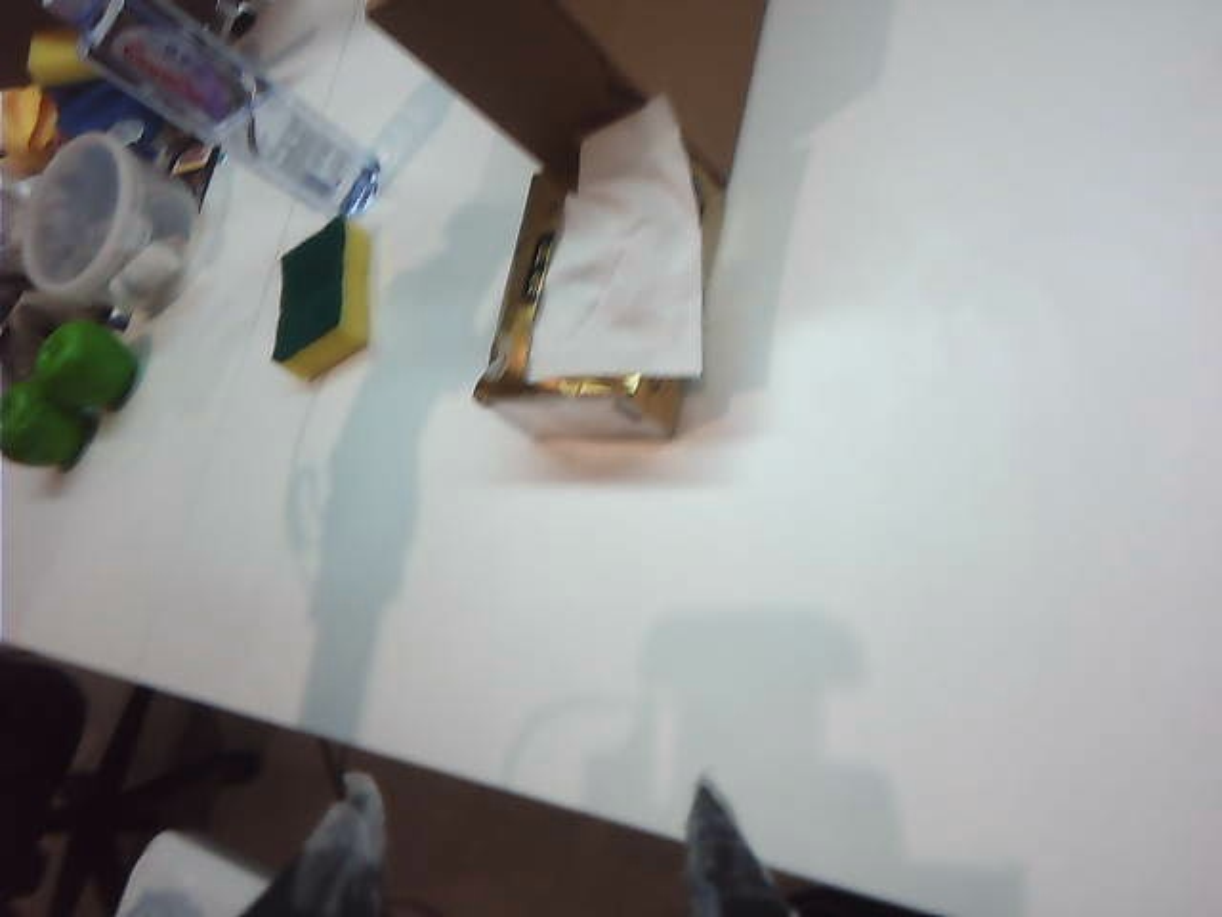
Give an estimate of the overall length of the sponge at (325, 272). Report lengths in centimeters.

11.7 centimeters

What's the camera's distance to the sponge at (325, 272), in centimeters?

64.2 centimeters

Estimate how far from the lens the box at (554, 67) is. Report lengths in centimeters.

40.3 centimeters

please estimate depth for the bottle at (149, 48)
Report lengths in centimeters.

55.7 centimeters

